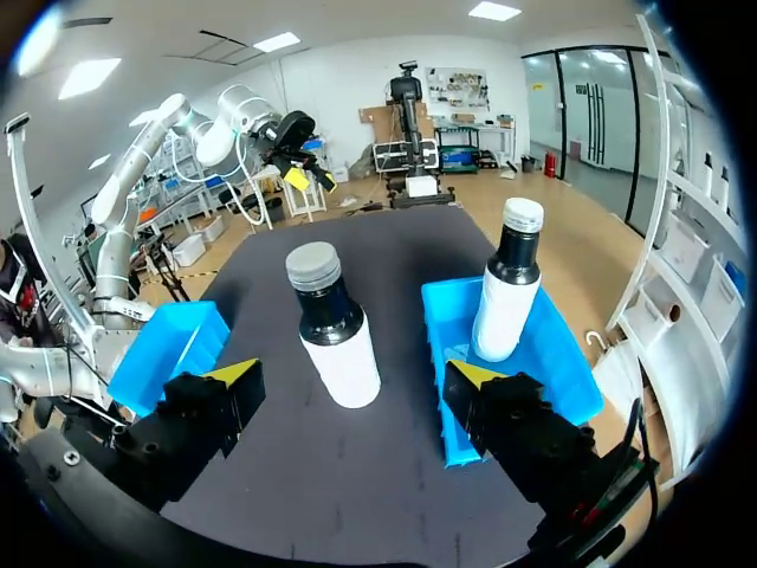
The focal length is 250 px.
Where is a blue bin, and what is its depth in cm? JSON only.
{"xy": [548, 354], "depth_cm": 24.9}
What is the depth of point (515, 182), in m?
2.892
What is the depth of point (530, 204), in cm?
18.9
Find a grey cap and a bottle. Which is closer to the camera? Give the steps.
Grey cap: at (314, 269), depth ≈ 17.2 cm
Bottle: at (335, 334), depth ≈ 19.9 cm
Depths: 17.2 < 19.9
Closer: grey cap
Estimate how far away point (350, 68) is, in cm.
292.4
